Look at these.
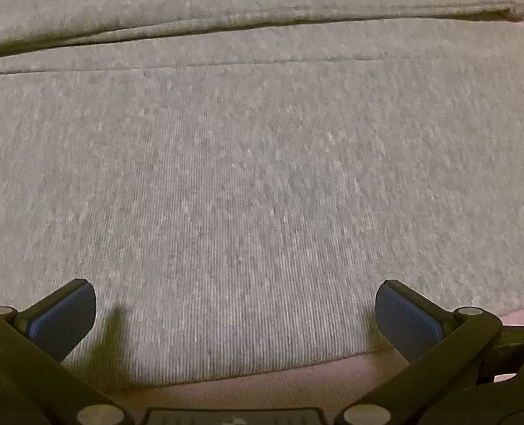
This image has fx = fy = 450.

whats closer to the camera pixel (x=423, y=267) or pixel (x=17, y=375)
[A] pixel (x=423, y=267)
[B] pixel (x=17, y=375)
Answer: [B] pixel (x=17, y=375)
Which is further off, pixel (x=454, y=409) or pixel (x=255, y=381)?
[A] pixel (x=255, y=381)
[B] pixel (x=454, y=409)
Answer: [A] pixel (x=255, y=381)
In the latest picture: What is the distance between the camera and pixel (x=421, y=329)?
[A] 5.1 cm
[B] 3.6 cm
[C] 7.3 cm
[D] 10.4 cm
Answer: [D] 10.4 cm
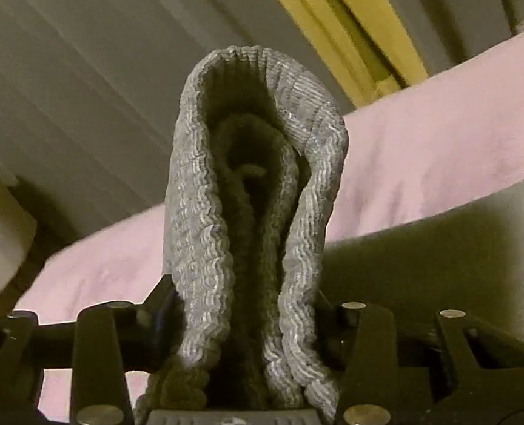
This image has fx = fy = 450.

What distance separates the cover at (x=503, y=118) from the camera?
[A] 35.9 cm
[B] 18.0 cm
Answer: [A] 35.9 cm
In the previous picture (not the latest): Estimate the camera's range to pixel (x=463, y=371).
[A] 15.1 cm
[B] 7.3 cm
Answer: [B] 7.3 cm
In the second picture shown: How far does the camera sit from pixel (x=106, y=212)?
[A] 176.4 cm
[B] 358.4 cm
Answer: [A] 176.4 cm
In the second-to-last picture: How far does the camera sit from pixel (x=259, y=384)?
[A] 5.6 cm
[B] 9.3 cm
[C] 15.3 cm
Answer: [C] 15.3 cm
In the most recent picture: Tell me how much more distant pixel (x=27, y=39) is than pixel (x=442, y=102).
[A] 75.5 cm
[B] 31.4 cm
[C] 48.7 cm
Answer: [A] 75.5 cm
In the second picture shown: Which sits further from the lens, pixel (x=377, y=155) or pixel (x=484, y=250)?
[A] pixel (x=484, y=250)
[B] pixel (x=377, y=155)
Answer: [B] pixel (x=377, y=155)
